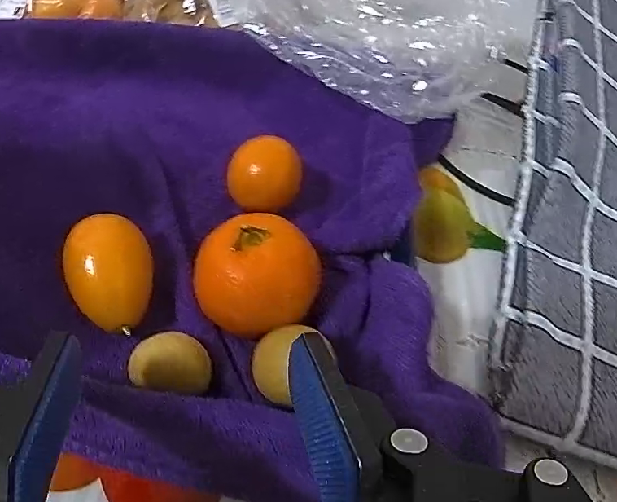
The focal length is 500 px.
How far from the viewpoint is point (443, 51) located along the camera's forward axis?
9.35 inches

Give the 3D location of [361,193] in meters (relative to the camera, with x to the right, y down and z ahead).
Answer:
(0.022, -0.023, 0.207)

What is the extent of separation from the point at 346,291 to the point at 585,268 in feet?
0.380

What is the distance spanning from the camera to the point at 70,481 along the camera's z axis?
0.451ft

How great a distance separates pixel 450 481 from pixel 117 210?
175 mm

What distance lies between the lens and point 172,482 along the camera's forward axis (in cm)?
14.2

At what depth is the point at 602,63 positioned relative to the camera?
0.251 meters

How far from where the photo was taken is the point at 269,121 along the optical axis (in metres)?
0.251

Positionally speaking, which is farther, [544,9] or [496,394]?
[544,9]

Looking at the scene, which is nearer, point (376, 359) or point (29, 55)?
point (376, 359)

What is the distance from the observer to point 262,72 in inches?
9.88

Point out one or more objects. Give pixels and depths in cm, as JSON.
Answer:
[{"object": "oval orange fruit", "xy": [108, 269], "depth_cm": 15.7}]

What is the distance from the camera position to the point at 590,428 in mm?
154

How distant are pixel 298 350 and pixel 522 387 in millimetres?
94

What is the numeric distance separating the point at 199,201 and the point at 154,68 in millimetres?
100

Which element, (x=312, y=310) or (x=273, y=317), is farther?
(x=312, y=310)

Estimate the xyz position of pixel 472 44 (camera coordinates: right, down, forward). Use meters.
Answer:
(0.090, -0.102, 0.236)

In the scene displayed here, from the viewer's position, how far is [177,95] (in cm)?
25.7
